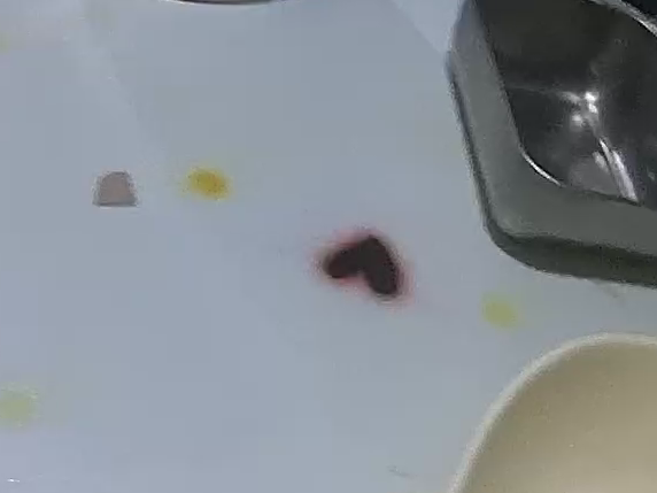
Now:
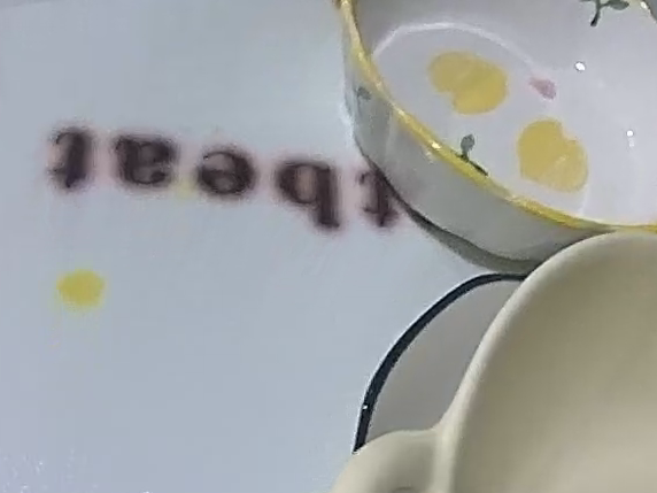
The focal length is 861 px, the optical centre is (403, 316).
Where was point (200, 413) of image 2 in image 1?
out of view
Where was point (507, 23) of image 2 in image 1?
out of view
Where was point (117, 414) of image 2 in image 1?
out of view
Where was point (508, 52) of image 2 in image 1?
out of view
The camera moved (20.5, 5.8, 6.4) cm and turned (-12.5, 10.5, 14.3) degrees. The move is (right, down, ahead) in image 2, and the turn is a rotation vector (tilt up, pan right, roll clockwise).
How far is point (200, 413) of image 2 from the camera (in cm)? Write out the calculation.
Same point in image 1: out of view, so can't triangulate
Estimated depth ≈ 22.5 cm
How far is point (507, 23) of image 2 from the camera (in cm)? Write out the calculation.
Same point in image 1: out of view, so can't triangulate
Estimated depth ≈ 33.4 cm
